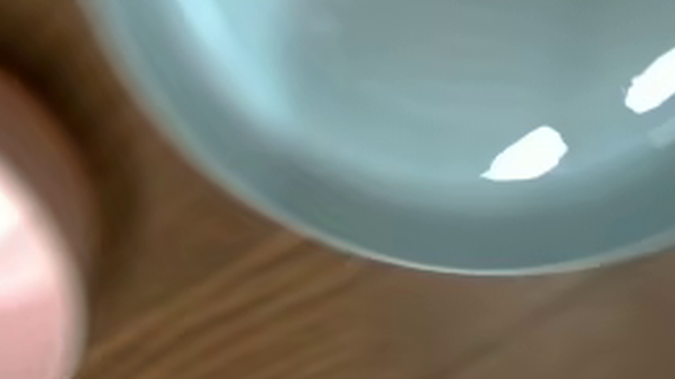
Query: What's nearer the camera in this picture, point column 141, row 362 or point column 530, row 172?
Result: point column 530, row 172
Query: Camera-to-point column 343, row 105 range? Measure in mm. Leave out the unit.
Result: 225
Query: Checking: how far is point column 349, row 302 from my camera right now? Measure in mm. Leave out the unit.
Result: 262
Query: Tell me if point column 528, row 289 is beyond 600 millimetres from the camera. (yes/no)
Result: no
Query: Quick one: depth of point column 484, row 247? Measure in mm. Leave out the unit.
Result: 245
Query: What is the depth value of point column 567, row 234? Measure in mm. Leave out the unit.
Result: 239
